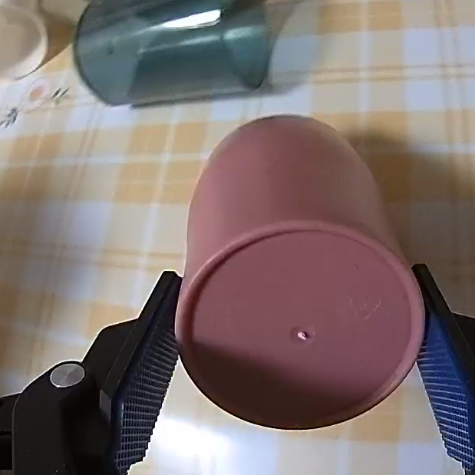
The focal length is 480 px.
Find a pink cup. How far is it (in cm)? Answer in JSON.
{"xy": [292, 273], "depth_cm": 9.1}
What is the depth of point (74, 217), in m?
0.249
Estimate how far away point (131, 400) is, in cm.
7.4
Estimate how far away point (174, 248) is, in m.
0.225
